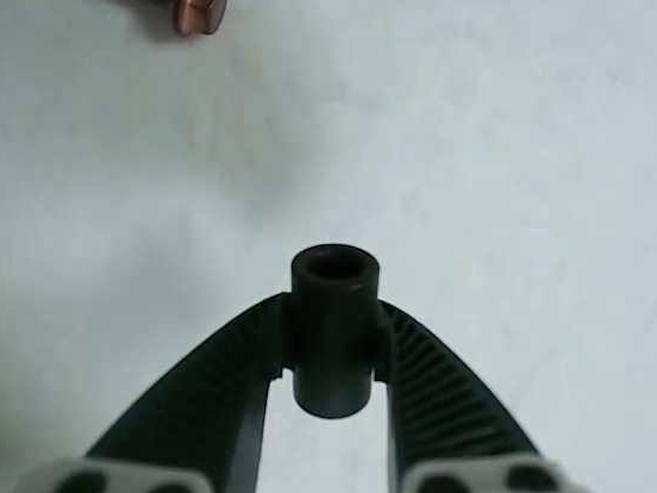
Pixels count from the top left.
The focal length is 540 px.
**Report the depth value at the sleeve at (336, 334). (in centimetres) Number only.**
11.9

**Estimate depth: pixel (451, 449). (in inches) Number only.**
3.3

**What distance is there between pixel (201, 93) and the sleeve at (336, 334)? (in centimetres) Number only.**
8.4

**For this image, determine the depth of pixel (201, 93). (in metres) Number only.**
0.158

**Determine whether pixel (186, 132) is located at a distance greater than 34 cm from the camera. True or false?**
False

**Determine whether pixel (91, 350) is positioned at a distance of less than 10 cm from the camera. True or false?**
False

